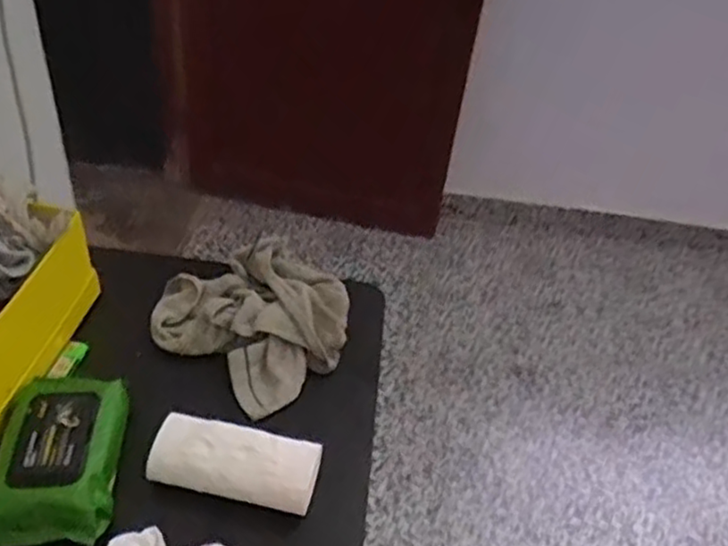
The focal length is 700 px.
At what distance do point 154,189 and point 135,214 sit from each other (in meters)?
0.099

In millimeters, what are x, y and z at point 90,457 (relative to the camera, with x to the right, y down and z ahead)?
(-234, 158, 602)

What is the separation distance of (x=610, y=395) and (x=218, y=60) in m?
1.409

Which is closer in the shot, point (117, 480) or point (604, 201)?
point (117, 480)

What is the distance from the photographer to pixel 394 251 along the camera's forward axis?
2.077m

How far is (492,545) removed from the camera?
1412 millimetres

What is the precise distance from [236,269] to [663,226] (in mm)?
1599

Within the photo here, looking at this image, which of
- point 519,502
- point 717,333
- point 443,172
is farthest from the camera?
point 443,172

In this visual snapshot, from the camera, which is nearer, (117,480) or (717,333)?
(117,480)

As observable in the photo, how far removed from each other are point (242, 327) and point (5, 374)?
22.9cm

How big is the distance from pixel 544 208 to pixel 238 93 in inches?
38.78

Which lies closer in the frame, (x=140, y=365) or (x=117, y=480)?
(x=117, y=480)

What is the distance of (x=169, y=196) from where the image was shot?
212.3 centimetres

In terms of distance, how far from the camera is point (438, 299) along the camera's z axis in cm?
193.7

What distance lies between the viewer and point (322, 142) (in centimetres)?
221.6

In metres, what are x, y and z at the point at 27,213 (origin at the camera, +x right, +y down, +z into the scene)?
(-0.354, -0.063, 0.737)

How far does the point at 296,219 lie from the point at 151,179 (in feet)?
1.458

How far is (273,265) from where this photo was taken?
81.3 cm

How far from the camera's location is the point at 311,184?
2.358 m

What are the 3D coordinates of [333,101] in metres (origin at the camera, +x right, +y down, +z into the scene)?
(-0.090, -0.511, 2.080)

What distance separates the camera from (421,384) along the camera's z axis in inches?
67.36

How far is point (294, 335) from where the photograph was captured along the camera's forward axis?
0.757 metres

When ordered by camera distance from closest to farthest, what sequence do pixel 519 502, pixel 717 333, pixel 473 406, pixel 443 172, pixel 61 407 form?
pixel 61 407
pixel 519 502
pixel 473 406
pixel 717 333
pixel 443 172
